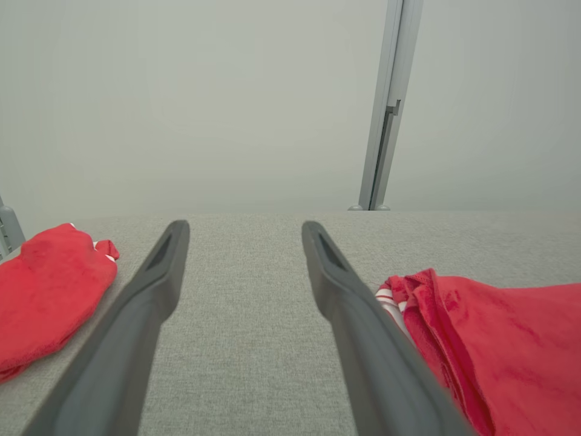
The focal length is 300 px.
**Question:** How far does the spot at column 556, row 371 lie from the point of view of this shot? A rough figure will do. Say it as you would aloud.
**Answer:** Two hundred six millimetres

**Question:** Give the depth of the spot at column 572, row 83 relative to the camera. A rough figure will do. Say it as you would aloud.
**Answer:** Six hundred ninety-five millimetres

**Question:** In this image, is the spot at column 91, row 173 over 1000 millimetres away from the camera?
**Answer:** No

**Question:** Estimate the camera's range to the spot at column 219, row 52. A rough figure will do. Say it as you would aloud.
**Answer:** Six hundred two millimetres

**Question:** Which is farther out, the spot at column 15, row 349 or the spot at column 175, row 47?
**Answer:** The spot at column 175, row 47

**Question:** Is distance camera to the spot at column 262, row 19 smaller than 300 millimetres?
**Answer:** No

